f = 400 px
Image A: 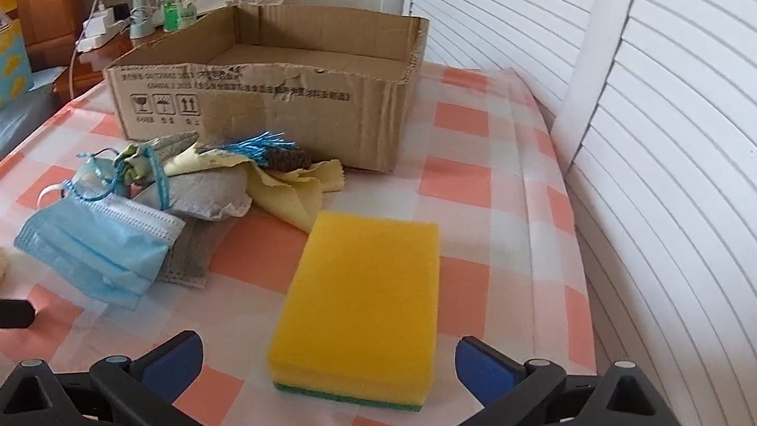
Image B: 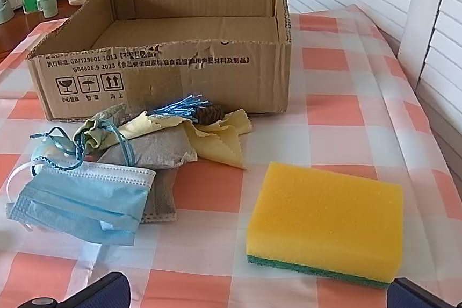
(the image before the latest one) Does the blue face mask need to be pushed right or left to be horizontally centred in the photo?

right

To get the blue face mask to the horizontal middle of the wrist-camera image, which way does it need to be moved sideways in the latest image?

right

